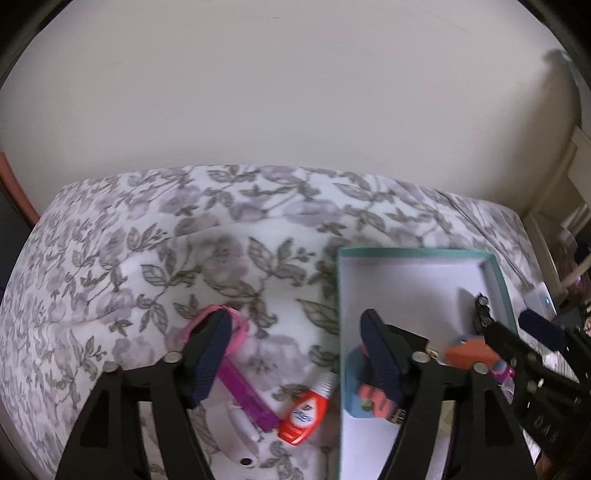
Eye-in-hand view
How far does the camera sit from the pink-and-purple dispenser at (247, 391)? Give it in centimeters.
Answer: 17.0 centimeters.
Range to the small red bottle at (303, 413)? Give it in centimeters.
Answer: 15.0 centimeters.
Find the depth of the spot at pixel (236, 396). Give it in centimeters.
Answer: 16.6 centimeters.
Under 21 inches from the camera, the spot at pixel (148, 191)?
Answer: Yep.
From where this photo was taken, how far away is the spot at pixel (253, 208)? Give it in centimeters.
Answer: 29.9 centimeters.
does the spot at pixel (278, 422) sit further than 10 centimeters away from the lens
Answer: Yep.
